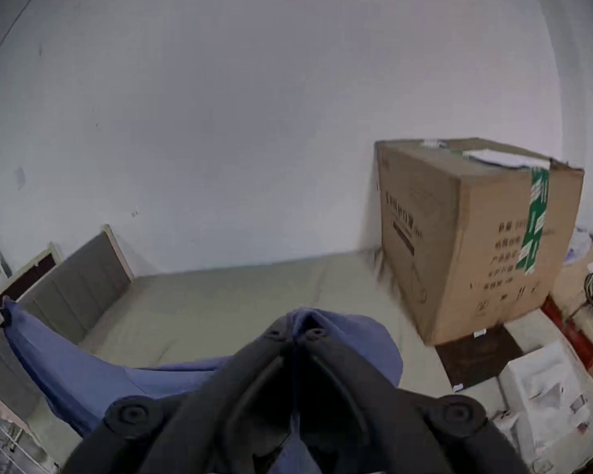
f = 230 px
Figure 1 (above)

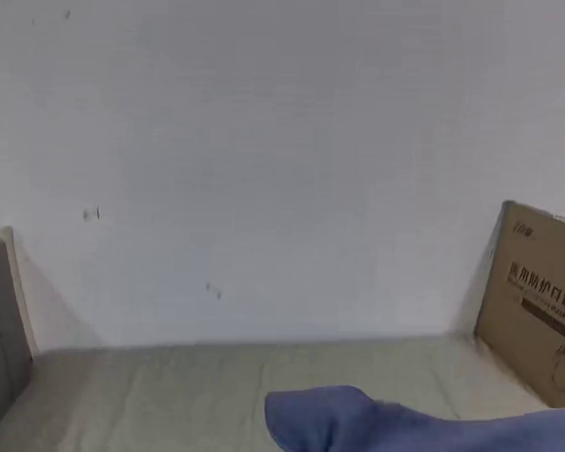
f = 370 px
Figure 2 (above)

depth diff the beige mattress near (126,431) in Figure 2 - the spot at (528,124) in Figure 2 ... -0.384 m
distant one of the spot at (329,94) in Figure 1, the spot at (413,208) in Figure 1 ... the spot at (329,94) in Figure 1
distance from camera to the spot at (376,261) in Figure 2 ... 1.068 m
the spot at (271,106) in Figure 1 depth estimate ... 0.831 m
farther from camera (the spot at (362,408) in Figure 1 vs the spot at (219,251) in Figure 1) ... the spot at (219,251) in Figure 1
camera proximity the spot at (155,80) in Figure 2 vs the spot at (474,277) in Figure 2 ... the spot at (155,80) in Figure 2
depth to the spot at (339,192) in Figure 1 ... 0.992 m
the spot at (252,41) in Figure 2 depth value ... 0.887 m
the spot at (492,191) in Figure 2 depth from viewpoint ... 1.074 m
